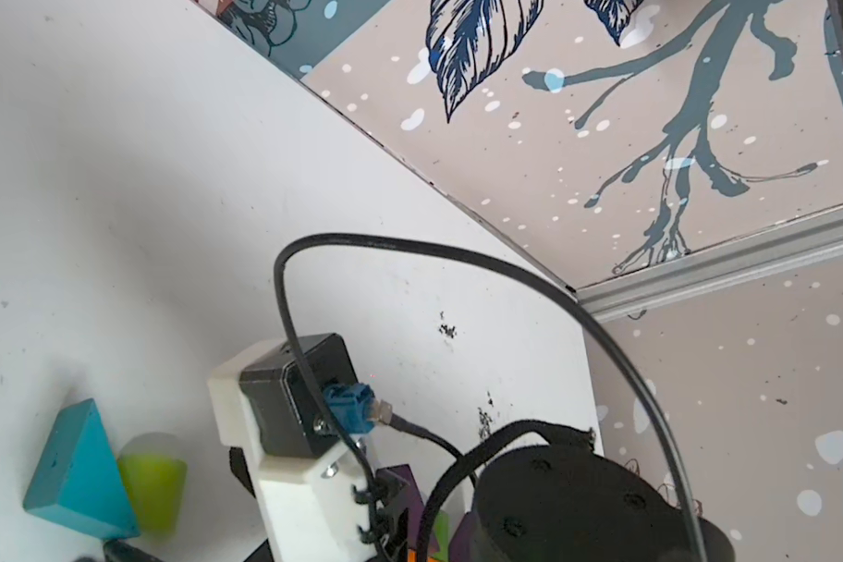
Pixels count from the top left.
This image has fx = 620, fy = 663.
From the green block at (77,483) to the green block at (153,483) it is 4.7cm.
